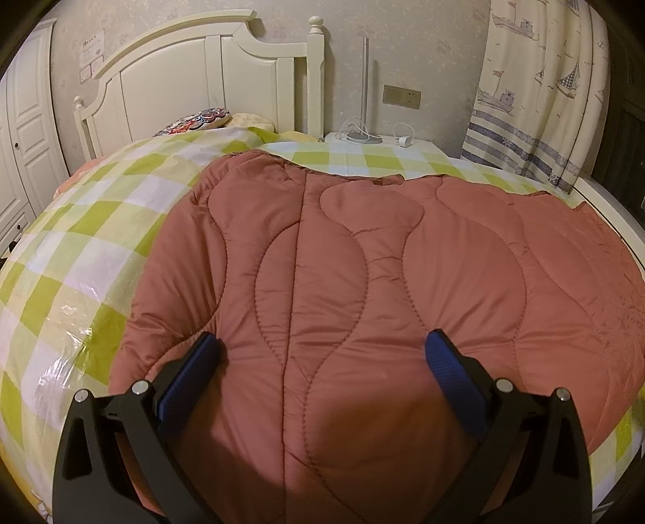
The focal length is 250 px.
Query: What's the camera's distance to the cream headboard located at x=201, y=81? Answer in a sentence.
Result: Looking through the camera, the cream headboard located at x=201, y=81 is about 80.9 cm away.
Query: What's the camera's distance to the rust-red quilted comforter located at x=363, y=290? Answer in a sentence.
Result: Looking through the camera, the rust-red quilted comforter located at x=363, y=290 is about 11.4 cm away.
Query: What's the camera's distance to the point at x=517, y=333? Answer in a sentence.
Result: Looking through the camera, the point at x=517, y=333 is about 9.5 cm away.
